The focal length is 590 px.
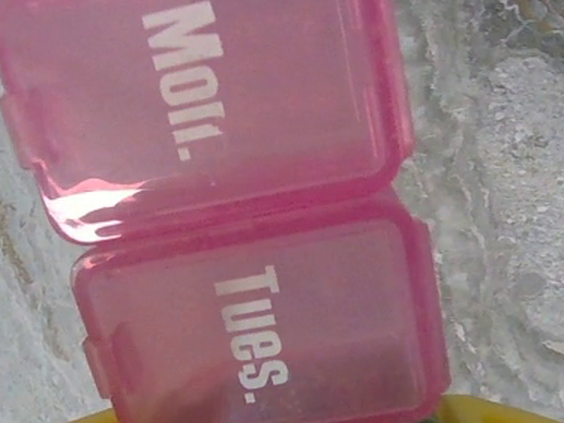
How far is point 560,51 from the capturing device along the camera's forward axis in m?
0.25

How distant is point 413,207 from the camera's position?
0.27m

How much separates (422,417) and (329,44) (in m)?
0.04

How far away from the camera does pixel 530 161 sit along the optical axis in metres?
0.25

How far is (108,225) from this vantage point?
6.1 cm

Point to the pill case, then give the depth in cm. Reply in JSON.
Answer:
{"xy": [249, 234], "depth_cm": 5.8}

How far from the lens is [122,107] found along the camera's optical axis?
57 mm

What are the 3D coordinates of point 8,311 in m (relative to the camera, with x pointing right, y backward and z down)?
(-0.166, -0.361, 0.060)

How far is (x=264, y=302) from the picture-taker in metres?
0.06

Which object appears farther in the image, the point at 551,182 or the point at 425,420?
the point at 551,182

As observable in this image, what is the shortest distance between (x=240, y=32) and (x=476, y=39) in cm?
24.3

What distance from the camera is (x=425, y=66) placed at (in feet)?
0.91

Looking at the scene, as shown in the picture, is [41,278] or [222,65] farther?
[41,278]

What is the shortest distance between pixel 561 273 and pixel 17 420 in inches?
11.98

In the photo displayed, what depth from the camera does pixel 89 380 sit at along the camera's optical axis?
0.33 metres

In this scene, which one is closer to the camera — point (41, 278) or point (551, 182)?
point (551, 182)

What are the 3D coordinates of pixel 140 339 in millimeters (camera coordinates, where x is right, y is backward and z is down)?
(-16, -65, 14)
